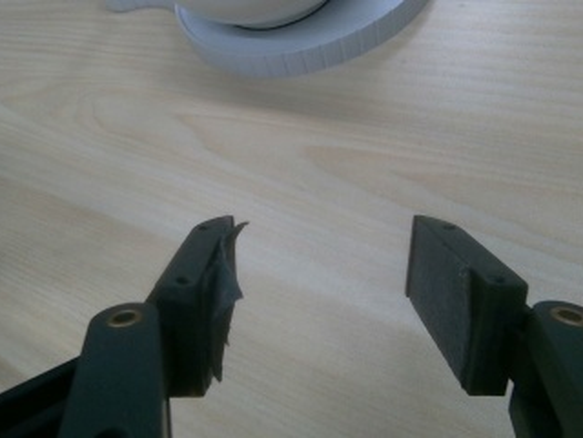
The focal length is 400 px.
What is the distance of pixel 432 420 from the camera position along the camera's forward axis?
0.128 metres

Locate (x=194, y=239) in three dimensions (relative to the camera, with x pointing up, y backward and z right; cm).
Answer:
(-0.5, -9.1, -2.2)

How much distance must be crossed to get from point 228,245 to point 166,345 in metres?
0.030

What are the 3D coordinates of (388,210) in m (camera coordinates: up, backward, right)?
(0.003, -0.166, 0.041)

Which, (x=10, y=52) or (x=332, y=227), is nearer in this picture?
(x=332, y=227)

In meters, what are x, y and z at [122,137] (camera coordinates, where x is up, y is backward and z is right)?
(0.048, -0.231, -0.099)

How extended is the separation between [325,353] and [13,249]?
0.584 feet

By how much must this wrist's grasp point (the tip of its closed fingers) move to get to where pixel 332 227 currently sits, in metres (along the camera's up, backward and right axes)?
(0.003, -0.057, 0.010)

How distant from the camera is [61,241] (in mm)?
205

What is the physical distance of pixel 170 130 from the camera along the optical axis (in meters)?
0.223

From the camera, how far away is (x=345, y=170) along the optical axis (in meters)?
0.181

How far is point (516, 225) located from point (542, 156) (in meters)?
0.034

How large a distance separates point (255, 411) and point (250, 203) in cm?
8.8

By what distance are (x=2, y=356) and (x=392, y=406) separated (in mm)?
175

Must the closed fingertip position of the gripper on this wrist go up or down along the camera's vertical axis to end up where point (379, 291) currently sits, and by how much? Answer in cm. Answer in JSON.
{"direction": "down", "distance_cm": 2.1}

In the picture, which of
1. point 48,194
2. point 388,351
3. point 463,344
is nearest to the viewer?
point 463,344

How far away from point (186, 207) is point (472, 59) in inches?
6.19

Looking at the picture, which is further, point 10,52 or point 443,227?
point 10,52

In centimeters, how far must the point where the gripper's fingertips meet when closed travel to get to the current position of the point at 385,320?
5.3

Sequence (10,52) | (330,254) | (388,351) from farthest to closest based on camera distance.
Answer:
1. (10,52)
2. (330,254)
3. (388,351)

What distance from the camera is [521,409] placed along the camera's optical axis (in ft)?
0.227

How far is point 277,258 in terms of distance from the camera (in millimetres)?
169

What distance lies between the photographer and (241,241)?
17.8 centimetres

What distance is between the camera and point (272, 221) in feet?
0.585

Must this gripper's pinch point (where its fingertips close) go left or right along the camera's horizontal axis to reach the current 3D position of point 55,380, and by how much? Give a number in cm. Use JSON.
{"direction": "left", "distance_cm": 4.5}

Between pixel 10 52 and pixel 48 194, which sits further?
pixel 10 52

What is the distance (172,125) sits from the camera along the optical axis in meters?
0.225
